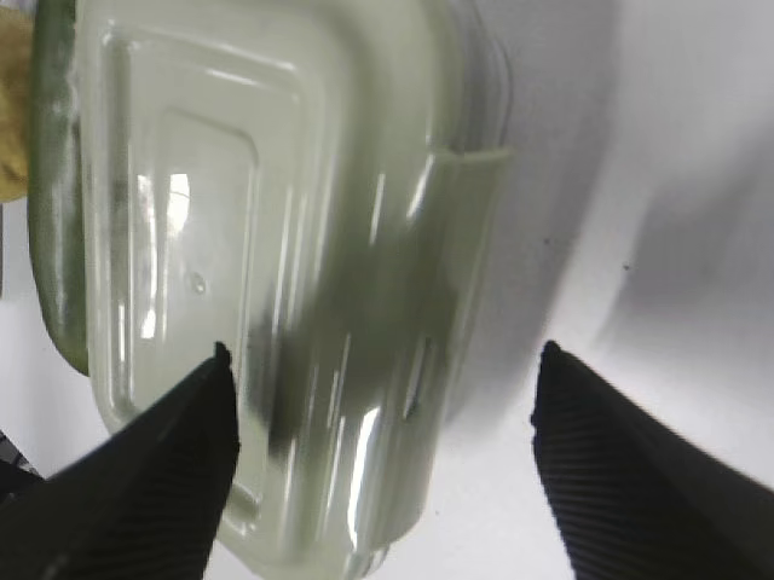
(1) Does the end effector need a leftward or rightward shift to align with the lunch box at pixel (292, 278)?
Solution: Left
